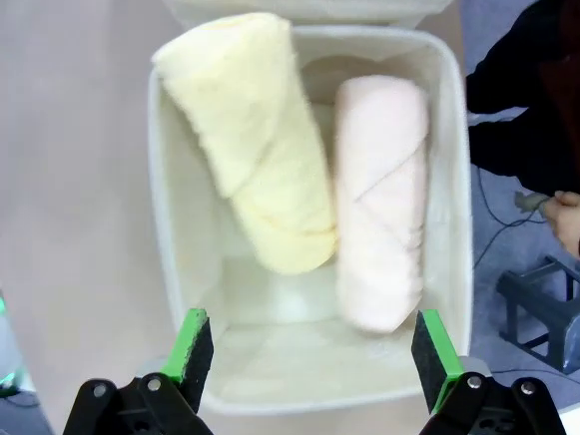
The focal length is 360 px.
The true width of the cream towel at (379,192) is 73 mm.
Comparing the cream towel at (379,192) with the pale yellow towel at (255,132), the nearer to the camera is the pale yellow towel.
